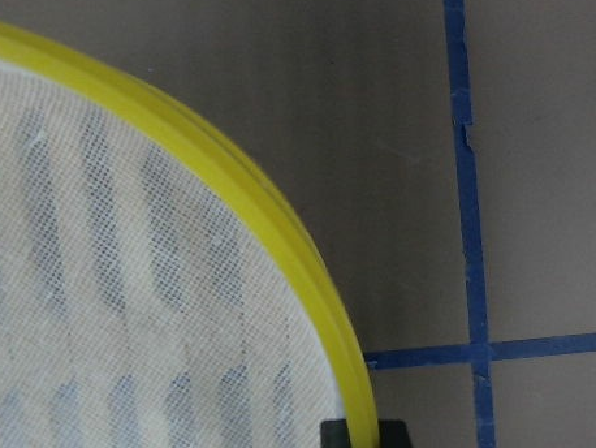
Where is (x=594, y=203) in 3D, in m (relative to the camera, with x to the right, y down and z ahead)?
(0.152, -0.010, 0.306)

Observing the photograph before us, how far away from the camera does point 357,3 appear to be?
30.4 centimetres

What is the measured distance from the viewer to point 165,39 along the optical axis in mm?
308

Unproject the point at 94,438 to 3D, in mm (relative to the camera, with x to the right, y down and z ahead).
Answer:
(-63, 66, 186)

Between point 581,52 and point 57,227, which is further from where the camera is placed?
point 581,52

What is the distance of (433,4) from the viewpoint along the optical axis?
11.92 inches

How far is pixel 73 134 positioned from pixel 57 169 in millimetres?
11

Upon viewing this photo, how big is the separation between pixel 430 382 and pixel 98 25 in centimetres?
24.9

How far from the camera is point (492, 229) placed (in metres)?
0.308

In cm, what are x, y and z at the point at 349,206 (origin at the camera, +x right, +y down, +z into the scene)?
(2.6, -0.9, 30.9)

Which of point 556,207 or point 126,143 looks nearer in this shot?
point 126,143

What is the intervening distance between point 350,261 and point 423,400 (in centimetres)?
8.3

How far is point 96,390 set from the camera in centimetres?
18.4

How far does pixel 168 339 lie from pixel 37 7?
0.696 ft

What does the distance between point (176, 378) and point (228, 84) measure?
17.2cm

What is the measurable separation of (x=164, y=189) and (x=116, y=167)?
0.015 m

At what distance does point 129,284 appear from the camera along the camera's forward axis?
179 millimetres

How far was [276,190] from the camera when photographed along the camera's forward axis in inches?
5.76

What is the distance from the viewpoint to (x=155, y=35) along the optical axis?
1.010ft

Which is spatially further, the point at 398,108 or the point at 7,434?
the point at 398,108

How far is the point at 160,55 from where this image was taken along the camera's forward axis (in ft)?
1.011
